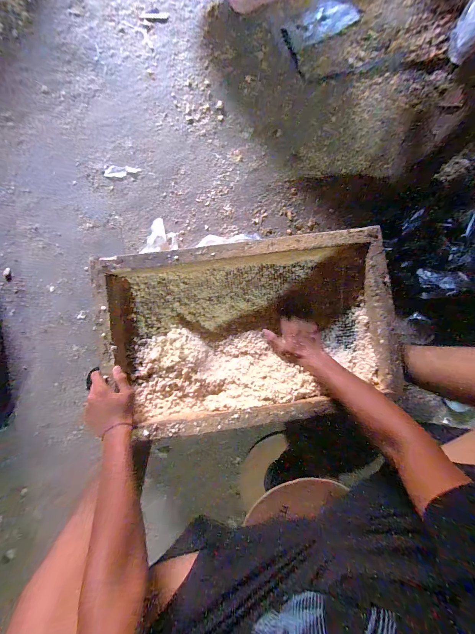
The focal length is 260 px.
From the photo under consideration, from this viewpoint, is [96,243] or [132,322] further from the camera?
[96,243]

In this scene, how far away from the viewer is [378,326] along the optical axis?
1.813 feet

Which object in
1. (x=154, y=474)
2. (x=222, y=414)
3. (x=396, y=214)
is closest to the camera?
(x=222, y=414)

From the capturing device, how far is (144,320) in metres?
0.61

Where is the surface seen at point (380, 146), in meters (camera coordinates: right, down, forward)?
(0.426, -0.507, 0.775)

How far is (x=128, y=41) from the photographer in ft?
2.77

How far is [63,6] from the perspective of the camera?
836 mm

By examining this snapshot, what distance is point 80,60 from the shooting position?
2.778 ft

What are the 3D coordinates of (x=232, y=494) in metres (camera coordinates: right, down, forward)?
(-0.016, 0.541, 0.794)

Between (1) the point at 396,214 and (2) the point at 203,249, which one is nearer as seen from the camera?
(2) the point at 203,249

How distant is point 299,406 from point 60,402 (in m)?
0.75

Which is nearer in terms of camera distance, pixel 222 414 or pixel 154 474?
pixel 222 414

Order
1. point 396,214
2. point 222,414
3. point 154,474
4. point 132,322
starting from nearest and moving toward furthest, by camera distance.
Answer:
1. point 222,414
2. point 132,322
3. point 396,214
4. point 154,474

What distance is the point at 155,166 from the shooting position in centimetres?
83.7

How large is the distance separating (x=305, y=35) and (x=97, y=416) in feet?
4.02

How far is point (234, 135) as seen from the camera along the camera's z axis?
0.83 m

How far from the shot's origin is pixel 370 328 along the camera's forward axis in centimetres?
58.5

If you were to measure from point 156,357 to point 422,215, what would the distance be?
30.50 inches

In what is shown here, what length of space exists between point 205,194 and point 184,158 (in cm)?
13.6

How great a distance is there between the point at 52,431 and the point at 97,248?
59.6cm

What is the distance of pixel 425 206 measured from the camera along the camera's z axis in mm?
686

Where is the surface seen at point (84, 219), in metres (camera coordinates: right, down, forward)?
(-0.483, -0.306, 0.823)

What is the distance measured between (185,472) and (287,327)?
58.9 centimetres
